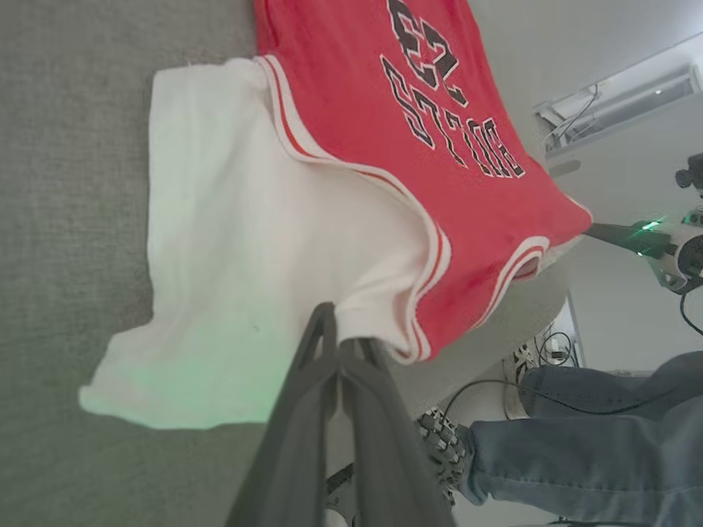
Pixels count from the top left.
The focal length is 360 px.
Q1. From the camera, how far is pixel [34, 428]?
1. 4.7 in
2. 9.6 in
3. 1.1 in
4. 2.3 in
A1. 1

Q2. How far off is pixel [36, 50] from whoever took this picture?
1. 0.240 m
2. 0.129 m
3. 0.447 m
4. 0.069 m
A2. 2

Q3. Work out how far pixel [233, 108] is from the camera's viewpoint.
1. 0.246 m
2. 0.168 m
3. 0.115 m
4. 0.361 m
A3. 2

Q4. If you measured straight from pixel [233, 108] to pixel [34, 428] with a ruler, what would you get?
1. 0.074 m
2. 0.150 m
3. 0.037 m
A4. 2

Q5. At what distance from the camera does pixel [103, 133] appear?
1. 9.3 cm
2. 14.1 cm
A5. 2

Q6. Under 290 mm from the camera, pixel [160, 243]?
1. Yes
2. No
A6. 1

